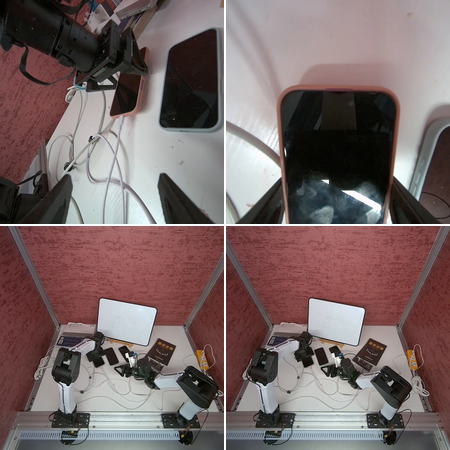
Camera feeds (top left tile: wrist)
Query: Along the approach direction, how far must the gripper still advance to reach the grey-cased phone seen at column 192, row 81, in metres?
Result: 0.109 m.
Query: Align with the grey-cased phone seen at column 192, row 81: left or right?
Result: Right.
